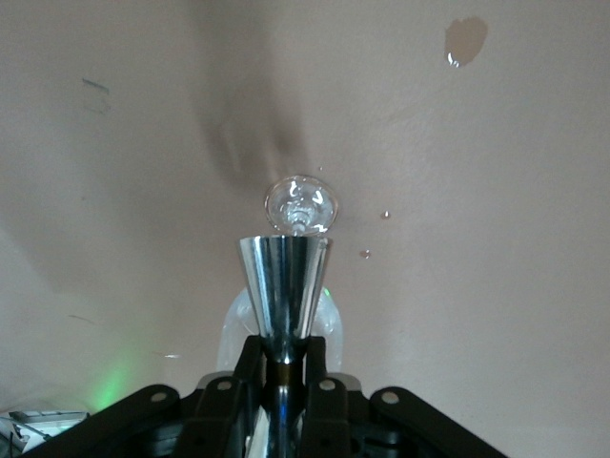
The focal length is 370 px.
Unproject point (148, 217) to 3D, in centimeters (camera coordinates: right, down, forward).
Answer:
(-15.9, -1.6, 36.7)

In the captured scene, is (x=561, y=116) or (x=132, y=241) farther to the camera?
(x=132, y=241)

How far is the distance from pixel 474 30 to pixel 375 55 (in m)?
0.066

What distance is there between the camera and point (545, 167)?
0.303 metres

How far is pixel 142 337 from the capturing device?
505 millimetres

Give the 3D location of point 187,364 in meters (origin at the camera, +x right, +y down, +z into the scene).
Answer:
(-0.179, 0.195, 0.544)

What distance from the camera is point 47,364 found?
0.573 meters

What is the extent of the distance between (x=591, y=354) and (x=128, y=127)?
58.1 cm

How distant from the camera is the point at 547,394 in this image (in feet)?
1.731

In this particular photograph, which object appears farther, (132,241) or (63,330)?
(63,330)

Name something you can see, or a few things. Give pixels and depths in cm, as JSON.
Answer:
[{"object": "steel jigger", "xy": [285, 283], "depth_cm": 13.5}]

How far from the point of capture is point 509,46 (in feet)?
0.813

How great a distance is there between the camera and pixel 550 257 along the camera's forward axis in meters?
0.363

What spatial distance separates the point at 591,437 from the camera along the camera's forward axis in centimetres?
60.3

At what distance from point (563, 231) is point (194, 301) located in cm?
39.9

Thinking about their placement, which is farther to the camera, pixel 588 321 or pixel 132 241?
pixel 588 321

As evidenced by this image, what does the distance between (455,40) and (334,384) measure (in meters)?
0.239

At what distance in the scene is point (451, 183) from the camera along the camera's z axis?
1.047ft
